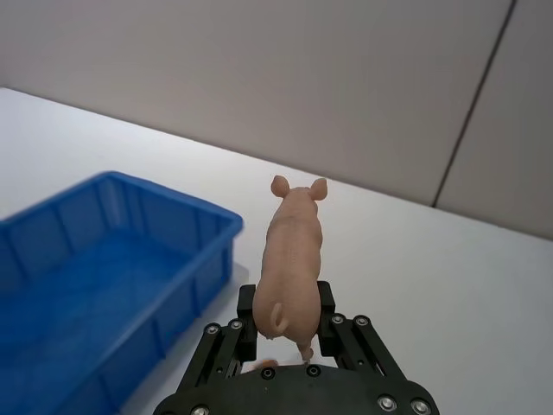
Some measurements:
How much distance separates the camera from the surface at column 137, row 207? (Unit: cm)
37.3
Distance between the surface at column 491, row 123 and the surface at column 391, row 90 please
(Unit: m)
0.129
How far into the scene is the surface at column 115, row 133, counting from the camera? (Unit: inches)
24.4
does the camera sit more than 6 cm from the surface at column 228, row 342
Yes
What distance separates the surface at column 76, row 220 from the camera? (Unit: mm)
348
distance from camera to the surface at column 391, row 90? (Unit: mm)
456
